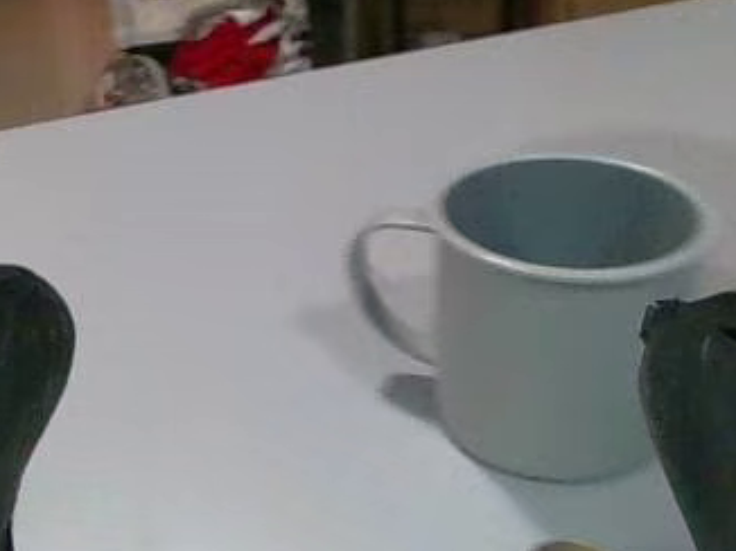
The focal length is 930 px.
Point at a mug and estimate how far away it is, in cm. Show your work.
Pixel: (547, 308)
Edges: (432, 361), (695, 273)
Apparent size = √((695 − 432)² + (361 − 273)²) = 277 px
Real size ≈ 8.0 cm
Depth = focal length × real size ÷ apparent size = 930 × 8.0 ÷ 277 = 26.9 cm
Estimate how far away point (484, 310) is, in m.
0.262
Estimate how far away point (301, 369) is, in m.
0.354
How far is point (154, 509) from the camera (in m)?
0.297
